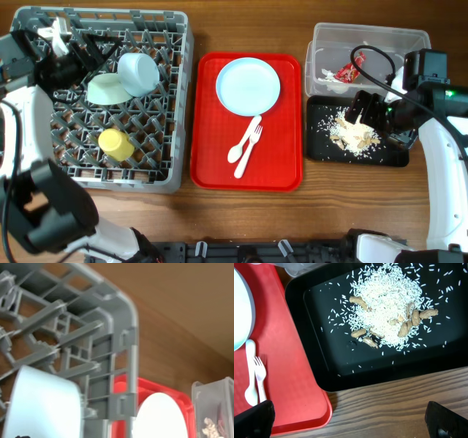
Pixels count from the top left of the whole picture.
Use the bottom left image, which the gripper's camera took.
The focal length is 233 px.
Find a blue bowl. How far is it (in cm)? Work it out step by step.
Pixel: (42, 430)
Edges: (4, 426), (81, 437)
Apparent size = √((81 - 4)² + (437 - 426)²) = 78 px
True size ≈ 5.2 cm
Distance = focal length · true size / apparent size = 233 · 5.2 / 78 = 15.5 cm
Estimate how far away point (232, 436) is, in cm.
53.4
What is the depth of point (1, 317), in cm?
27.3
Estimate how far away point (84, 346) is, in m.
0.35
